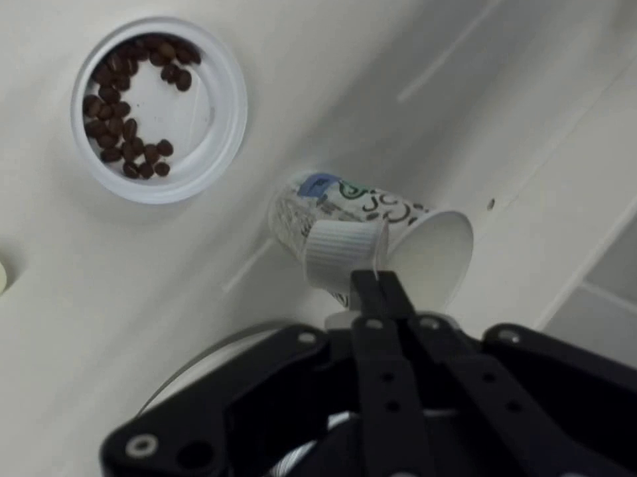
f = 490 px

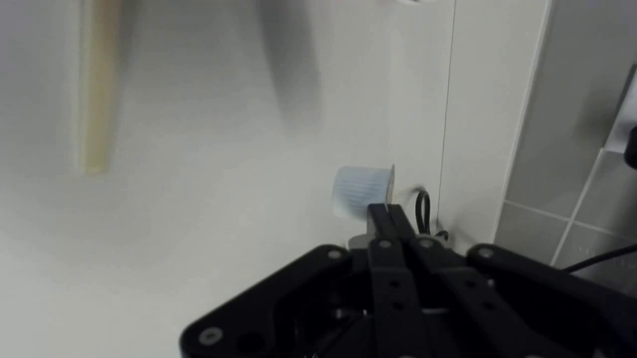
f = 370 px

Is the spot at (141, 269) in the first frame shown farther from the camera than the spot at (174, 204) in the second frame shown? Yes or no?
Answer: Yes.
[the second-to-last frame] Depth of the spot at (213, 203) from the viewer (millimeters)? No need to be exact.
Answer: 298 millimeters.
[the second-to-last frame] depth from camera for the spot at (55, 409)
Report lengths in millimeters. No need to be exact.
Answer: 285 millimeters.
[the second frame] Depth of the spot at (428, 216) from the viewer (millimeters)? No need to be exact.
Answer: 557 millimeters.
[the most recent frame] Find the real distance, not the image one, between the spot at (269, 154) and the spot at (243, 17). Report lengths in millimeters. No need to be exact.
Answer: 88 millimeters.
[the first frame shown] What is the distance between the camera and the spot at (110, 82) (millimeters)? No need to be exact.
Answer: 226 millimeters.
